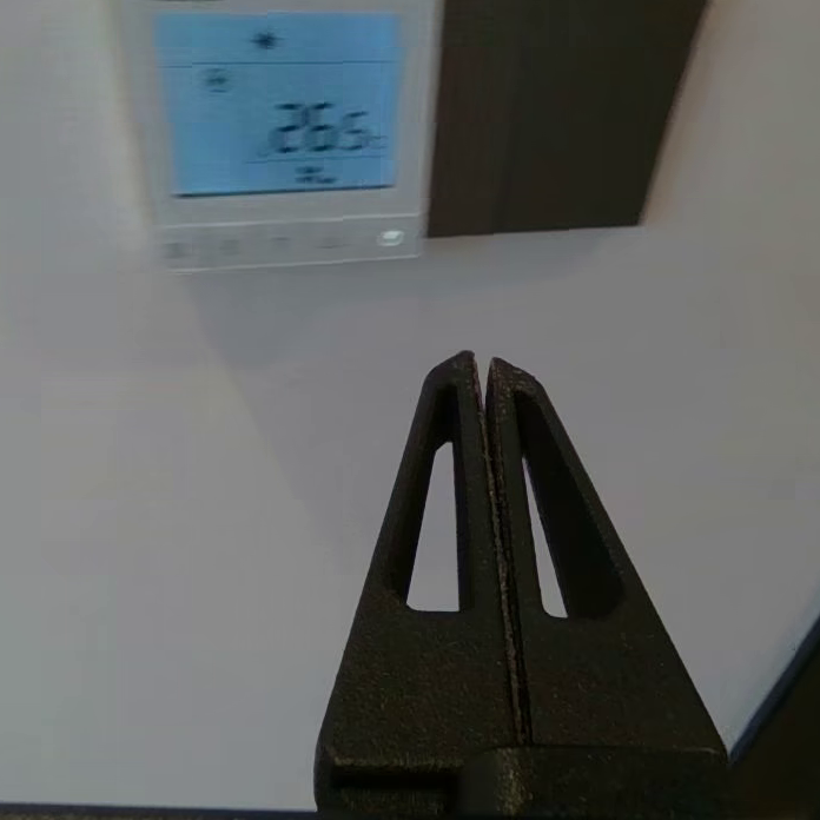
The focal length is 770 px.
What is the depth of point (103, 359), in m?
0.27
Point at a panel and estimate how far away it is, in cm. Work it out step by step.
Pixel: (277, 118)
Endpoints: (133, 120), (431, 120)
Span in the image = 431 - 133 = 298 px
True span ≈ 8.3 cm
Depth = focal length * true span / span in the image = 770 * 8.3 / 298 = 21.4 cm
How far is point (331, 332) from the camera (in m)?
0.28
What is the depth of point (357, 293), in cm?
27.3
